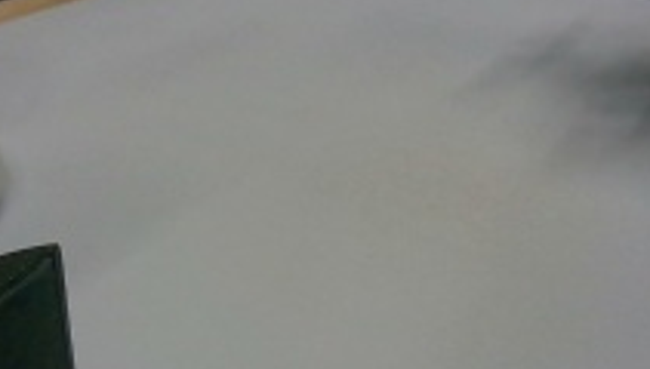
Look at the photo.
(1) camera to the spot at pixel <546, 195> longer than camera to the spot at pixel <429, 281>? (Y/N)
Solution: Y
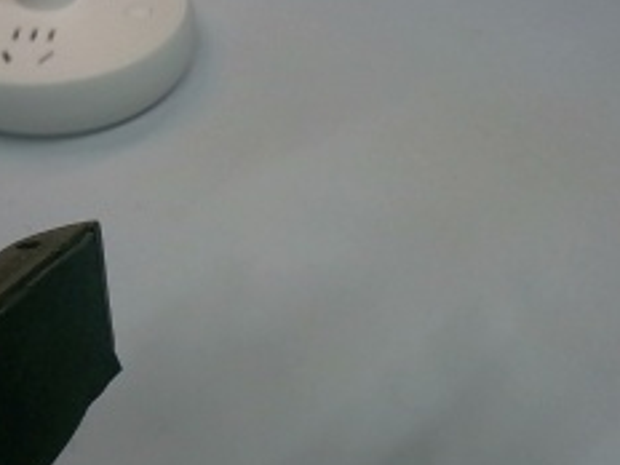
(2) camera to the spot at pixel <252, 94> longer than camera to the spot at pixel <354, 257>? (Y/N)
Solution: Y
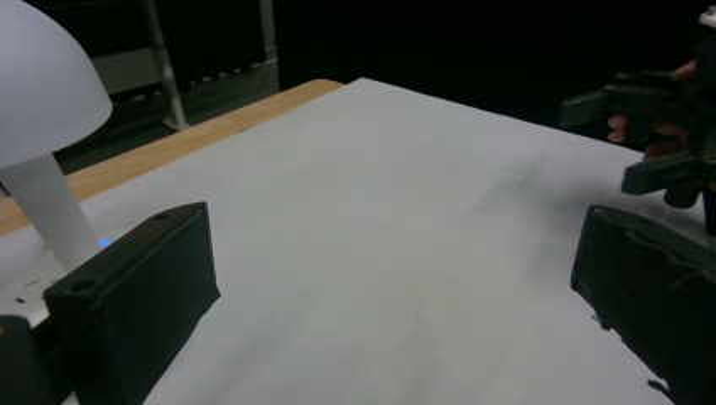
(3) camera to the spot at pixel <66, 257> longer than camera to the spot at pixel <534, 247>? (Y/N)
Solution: N
